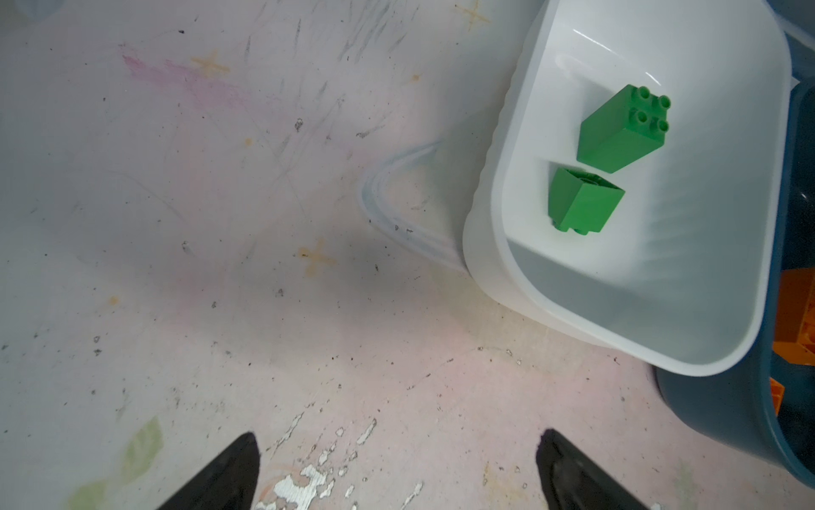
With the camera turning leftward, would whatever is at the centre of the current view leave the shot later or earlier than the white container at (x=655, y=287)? Later.
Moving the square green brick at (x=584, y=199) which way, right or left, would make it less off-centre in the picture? Left.
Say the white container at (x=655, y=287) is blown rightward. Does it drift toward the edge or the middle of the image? The edge.
